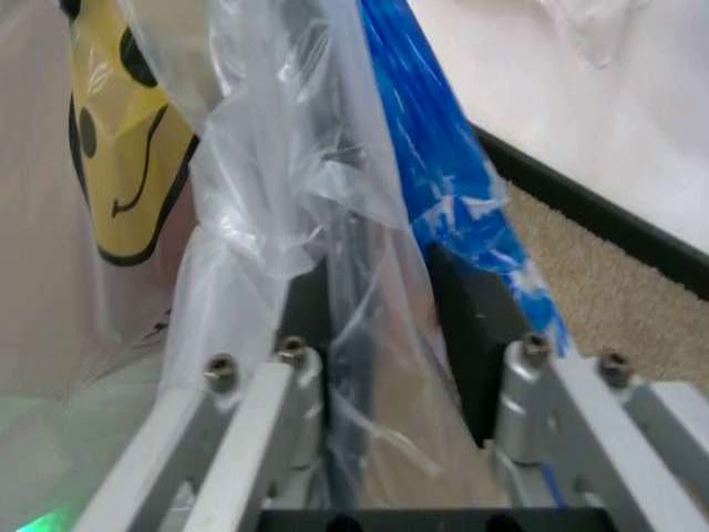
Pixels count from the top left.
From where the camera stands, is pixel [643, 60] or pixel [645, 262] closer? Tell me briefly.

Pixel [643, 60], I think.

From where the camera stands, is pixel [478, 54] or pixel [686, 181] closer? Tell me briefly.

Pixel [686, 181], I think.

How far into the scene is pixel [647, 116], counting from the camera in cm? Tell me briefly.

It's about 39.0 cm away.

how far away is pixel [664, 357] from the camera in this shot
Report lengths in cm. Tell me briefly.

Estimated at 44.3 cm.

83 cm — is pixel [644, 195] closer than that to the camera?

yep

